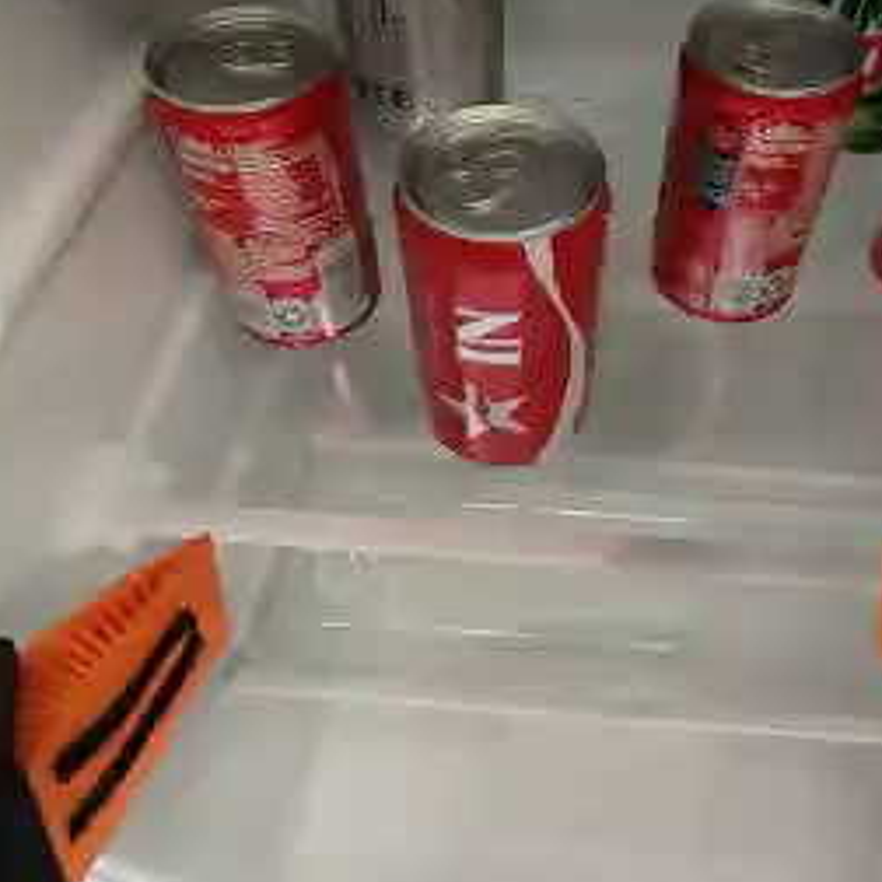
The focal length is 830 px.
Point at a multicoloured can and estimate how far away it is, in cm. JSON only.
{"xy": [243, 89], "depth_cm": 23.5}
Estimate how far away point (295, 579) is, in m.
0.462
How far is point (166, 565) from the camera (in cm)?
16.2
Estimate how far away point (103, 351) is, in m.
0.270
